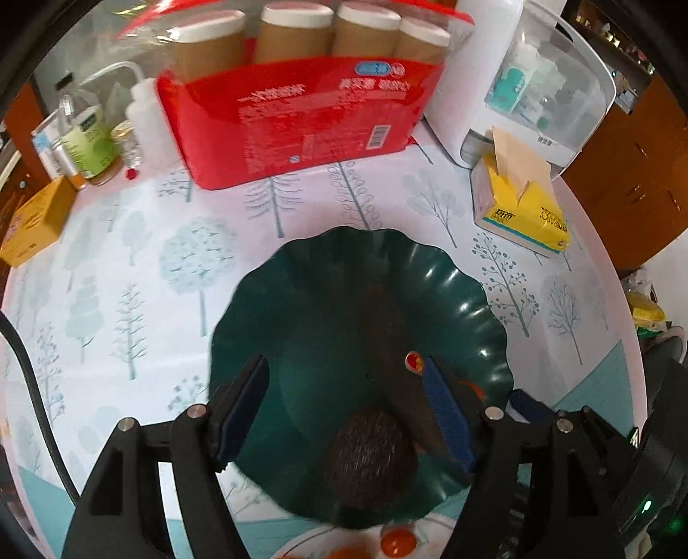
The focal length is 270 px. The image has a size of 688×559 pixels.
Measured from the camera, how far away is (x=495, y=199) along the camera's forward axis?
0.245 m

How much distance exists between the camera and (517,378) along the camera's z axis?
21.5 cm

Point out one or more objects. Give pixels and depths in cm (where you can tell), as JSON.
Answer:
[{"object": "white dispenser", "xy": [529, 78]}, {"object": "dark green scalloped plate", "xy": [469, 301], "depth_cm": 21.8}, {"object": "yellow box", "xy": [30, 224]}, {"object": "banana", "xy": [387, 340], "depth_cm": 17.8}, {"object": "dark avocado", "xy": [370, 456], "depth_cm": 12.8}, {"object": "yellow tissue pack", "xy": [520, 211], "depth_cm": 24.2}]

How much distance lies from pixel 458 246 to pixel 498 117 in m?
0.173

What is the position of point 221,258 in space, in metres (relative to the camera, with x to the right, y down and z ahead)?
(-0.113, -0.031, 0.228)

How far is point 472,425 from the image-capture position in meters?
0.068

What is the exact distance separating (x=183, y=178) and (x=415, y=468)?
0.372m

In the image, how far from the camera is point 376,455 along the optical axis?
0.129 m

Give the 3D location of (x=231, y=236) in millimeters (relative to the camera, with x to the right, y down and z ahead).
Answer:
(-109, -53, 239)

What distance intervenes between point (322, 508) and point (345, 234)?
0.719 ft

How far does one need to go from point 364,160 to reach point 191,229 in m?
0.221

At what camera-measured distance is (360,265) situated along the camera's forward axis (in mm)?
227

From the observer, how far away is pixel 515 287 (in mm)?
258

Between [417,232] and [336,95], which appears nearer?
[336,95]

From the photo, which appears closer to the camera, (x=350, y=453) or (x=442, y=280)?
(x=350, y=453)

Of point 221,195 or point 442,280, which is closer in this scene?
point 442,280

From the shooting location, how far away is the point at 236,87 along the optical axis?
146 mm

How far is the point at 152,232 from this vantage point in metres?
0.230
